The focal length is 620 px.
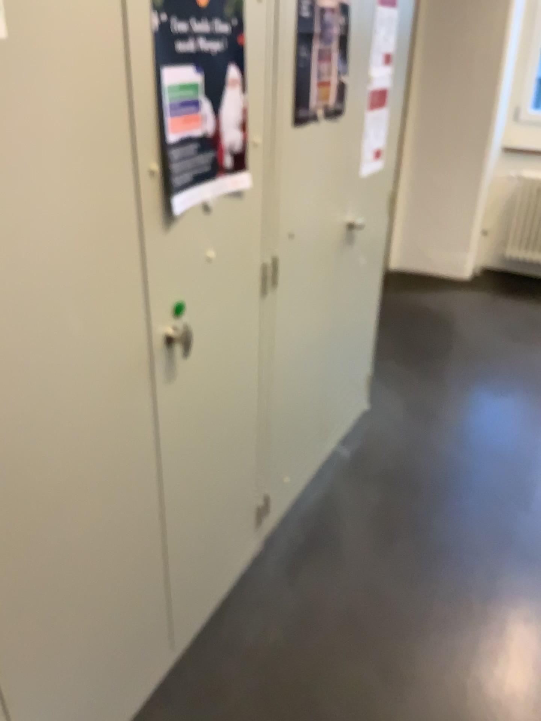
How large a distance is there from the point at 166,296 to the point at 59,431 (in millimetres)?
332

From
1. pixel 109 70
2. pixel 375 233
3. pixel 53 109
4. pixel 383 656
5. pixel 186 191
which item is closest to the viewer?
pixel 53 109

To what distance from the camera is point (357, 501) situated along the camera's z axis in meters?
2.24

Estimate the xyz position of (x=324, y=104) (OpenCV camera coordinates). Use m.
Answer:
(0.15, -0.67, 1.66)

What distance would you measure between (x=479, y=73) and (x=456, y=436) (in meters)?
2.46

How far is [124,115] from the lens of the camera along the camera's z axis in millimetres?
1003

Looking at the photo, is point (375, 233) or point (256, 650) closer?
point (256, 650)

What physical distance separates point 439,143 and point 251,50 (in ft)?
10.3

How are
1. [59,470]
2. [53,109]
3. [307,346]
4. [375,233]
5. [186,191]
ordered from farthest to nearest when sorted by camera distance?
[375,233], [307,346], [186,191], [59,470], [53,109]

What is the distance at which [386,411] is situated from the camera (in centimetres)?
281

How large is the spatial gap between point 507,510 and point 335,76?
1597mm

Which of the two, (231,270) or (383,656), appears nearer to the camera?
(231,270)

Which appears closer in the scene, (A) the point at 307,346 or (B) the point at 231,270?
(B) the point at 231,270

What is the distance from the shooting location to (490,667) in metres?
1.67

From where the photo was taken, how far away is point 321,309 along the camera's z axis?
201cm

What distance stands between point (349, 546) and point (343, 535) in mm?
53

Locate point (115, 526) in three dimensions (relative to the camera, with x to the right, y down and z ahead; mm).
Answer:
(-314, 355, 1257)

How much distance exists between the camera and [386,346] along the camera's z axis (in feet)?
11.1

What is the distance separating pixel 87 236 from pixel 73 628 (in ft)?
2.49

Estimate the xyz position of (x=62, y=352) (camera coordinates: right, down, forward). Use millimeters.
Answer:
(-336, -1, 999)

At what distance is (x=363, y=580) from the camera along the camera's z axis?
1919 millimetres

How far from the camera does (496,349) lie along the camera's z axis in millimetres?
3461

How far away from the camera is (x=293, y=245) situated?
1717 millimetres
